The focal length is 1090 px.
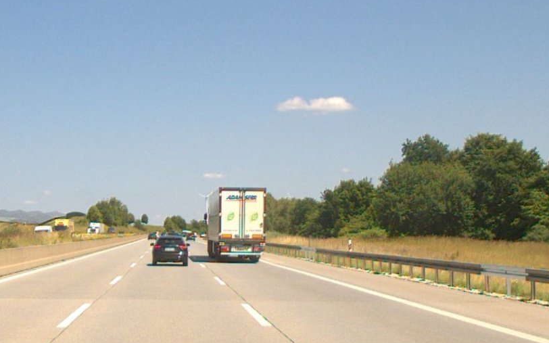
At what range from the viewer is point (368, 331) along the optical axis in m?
18.0

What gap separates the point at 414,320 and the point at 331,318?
1.52 m

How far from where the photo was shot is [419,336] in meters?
17.3

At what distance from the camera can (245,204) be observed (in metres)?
59.8

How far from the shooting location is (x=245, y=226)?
59.7 meters

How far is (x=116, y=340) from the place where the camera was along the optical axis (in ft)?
52.0

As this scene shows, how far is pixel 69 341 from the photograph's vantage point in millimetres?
15664

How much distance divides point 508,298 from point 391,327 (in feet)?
32.4

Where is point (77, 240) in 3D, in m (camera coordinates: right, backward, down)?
(-13.88, -76.02, 4.59)

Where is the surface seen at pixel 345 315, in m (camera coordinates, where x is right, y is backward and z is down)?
(1.39, -21.50, 2.70)

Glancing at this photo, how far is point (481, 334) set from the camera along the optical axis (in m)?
17.7

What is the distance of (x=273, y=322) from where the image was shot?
19.3 meters

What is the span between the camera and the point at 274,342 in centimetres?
1585

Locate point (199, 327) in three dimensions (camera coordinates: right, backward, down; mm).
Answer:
(-1277, -18351, 2516)
